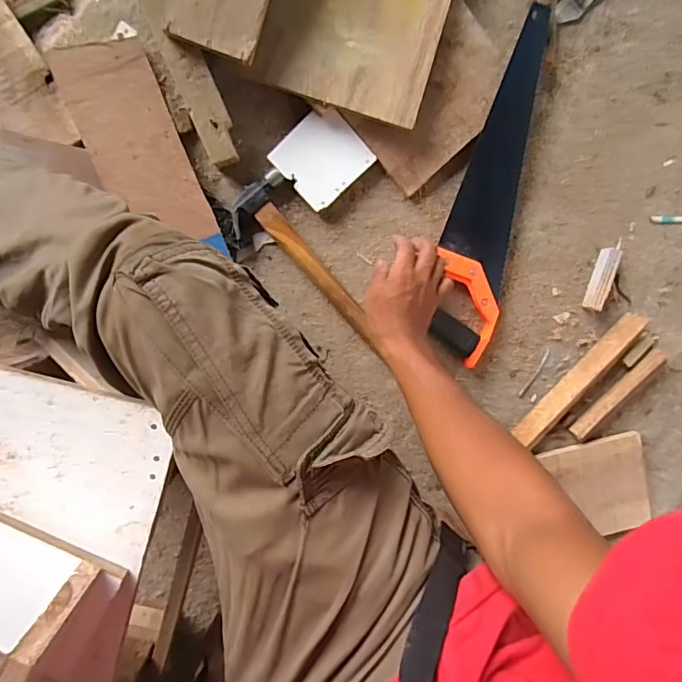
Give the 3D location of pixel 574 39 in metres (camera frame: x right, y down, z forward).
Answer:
(0.302, -0.392, 0.648)

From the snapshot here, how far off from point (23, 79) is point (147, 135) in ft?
0.517

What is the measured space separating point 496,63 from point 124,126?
464mm

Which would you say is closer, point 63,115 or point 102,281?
point 102,281

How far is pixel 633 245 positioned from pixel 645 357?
0.157 meters

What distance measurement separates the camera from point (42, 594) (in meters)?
0.326

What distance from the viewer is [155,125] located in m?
0.578

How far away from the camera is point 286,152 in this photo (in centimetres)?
60.6

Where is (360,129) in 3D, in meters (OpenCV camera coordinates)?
(0.024, -0.265, 0.614)

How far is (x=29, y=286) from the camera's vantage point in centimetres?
40.5

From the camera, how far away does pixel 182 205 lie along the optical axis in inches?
22.88

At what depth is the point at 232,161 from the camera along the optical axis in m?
0.599

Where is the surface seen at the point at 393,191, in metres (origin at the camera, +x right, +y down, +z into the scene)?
(0.068, -0.197, 0.646)

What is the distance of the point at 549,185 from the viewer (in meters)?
0.666

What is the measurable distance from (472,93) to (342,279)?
0.284 meters

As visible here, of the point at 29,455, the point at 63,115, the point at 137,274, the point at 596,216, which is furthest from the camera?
the point at 596,216

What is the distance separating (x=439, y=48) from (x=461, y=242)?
23.6 cm

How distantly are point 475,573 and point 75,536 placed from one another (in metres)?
0.323

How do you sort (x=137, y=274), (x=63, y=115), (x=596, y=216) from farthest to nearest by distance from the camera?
1. (x=596, y=216)
2. (x=63, y=115)
3. (x=137, y=274)

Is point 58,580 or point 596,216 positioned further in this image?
point 596,216

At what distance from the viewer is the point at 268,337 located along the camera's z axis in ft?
1.162

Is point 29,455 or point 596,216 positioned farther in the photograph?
point 596,216

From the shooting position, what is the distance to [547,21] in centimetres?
60.5
